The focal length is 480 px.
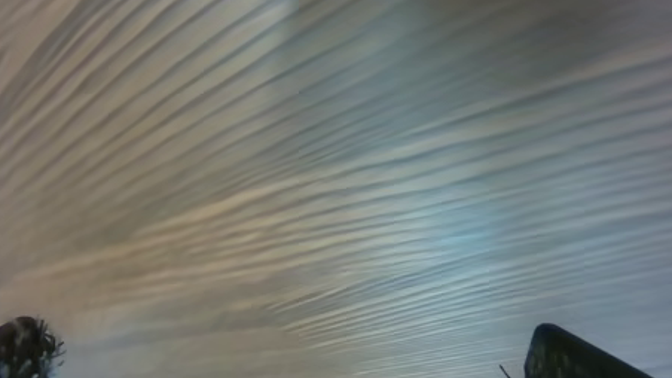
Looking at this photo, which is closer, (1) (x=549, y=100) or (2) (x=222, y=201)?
(1) (x=549, y=100)

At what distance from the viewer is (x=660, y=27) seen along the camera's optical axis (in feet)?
0.55

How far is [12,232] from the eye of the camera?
11.83 inches

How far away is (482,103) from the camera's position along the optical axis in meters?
0.19

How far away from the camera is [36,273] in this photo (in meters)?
0.32

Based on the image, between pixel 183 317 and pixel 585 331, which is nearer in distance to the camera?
pixel 585 331

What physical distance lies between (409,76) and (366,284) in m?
0.12

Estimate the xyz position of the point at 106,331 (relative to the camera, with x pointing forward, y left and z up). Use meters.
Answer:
(0.339, 0.166, -0.103)

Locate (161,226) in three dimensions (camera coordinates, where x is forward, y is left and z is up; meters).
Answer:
(0.268, 0.100, -0.022)

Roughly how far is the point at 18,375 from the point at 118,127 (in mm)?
176

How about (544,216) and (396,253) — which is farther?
(396,253)

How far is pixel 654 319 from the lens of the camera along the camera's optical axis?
9.30 inches

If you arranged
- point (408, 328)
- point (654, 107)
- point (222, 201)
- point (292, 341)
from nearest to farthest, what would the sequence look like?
1. point (654, 107)
2. point (222, 201)
3. point (408, 328)
4. point (292, 341)

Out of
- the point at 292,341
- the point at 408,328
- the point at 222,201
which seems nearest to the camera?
the point at 222,201

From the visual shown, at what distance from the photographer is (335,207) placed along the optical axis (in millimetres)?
237

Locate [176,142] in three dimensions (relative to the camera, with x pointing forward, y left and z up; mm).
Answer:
(233, 80, 23)

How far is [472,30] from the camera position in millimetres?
179

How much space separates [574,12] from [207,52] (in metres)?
0.14

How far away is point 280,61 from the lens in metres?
0.20

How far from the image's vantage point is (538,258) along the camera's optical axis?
0.23 m

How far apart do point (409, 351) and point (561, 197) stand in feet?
0.42

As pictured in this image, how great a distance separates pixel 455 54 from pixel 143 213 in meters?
0.18

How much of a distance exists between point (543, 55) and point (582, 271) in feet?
0.34
